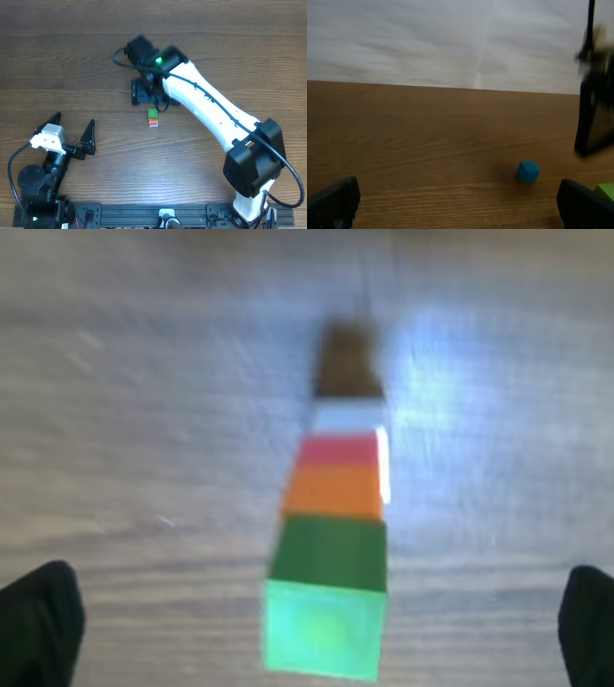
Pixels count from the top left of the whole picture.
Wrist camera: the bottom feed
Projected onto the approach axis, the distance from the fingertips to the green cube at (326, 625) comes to 18 millimetres.
